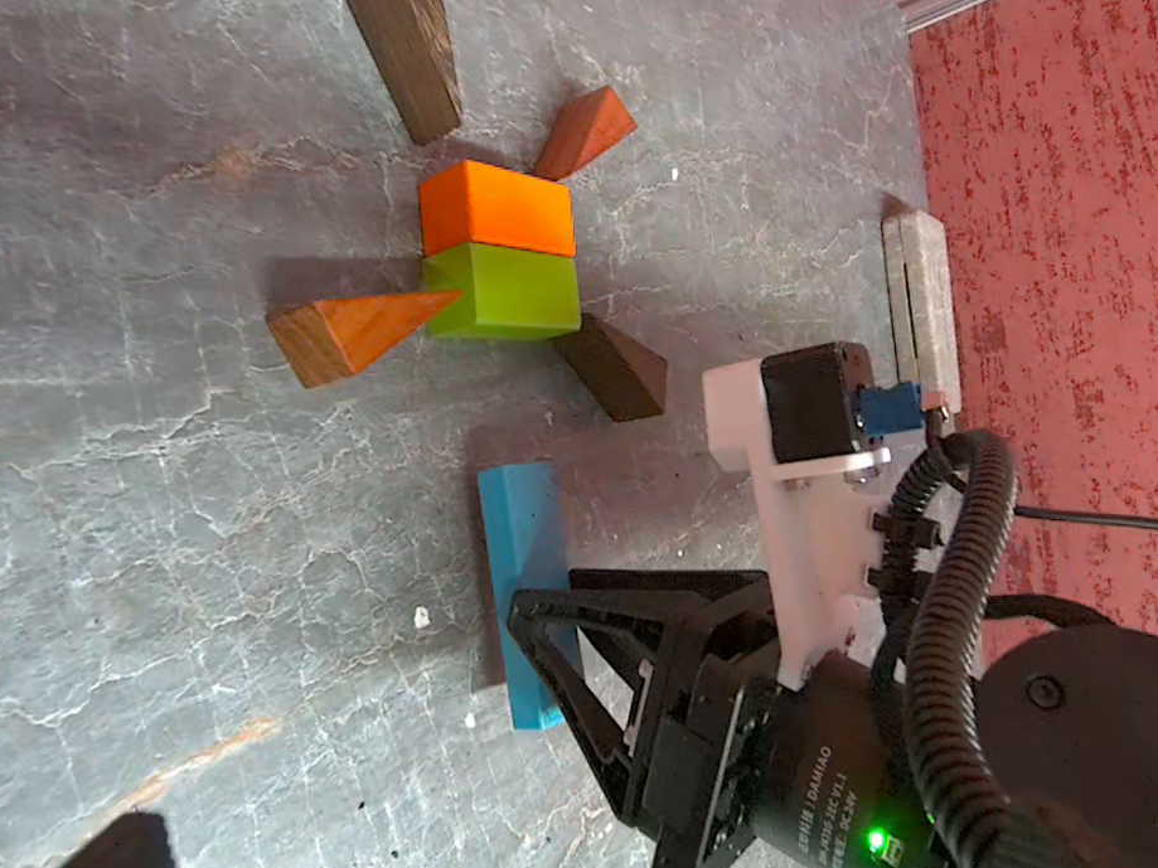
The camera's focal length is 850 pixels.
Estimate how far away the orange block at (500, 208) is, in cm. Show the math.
True span: about 6.5 cm
Edge pixels: (420, 208), (572, 209)
Span in the image = sqrt((572 - 420)^2 + (209 - 208)^2) = 152 px
Distance = focal length * true span / span in the image = 850 * 6.5 / 152 = 36.3 cm
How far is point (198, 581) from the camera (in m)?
0.25
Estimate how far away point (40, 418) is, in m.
0.23
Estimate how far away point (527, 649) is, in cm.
30.0
